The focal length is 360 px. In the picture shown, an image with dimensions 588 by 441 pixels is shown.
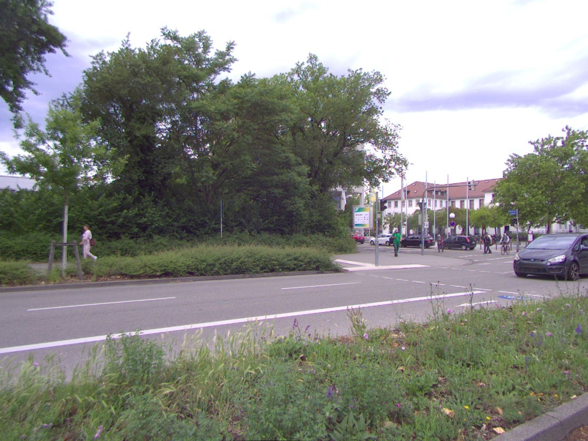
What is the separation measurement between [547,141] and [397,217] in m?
32.8

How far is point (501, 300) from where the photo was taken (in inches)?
315

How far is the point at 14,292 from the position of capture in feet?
27.9

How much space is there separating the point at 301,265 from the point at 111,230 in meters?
10.1

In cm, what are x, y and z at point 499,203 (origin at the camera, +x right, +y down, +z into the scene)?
(2336, -180, 4257)

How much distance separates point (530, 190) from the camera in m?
39.5

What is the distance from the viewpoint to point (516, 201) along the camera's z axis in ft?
129

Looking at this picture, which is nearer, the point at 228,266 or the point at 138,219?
the point at 228,266

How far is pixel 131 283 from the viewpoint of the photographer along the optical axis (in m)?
10.2

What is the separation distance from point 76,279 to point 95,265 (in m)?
0.79

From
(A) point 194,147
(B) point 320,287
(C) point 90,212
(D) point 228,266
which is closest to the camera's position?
(B) point 320,287

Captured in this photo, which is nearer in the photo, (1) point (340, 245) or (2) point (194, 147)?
(2) point (194, 147)

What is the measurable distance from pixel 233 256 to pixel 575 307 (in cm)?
950

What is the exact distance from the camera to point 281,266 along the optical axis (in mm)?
14165

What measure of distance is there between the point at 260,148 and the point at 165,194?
31.7 ft

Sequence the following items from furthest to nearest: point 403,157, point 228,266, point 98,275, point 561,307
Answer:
point 403,157
point 228,266
point 98,275
point 561,307

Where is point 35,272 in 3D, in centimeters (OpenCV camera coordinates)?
(-744, 145, 999)

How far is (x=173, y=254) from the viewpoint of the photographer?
12.0 meters

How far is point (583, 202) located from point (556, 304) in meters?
54.5

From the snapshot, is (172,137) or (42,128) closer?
(42,128)

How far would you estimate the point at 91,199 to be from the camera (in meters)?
16.1

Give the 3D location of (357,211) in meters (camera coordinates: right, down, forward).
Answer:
(9.63, -1.25, 56.15)

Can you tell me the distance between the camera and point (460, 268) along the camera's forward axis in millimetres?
15774
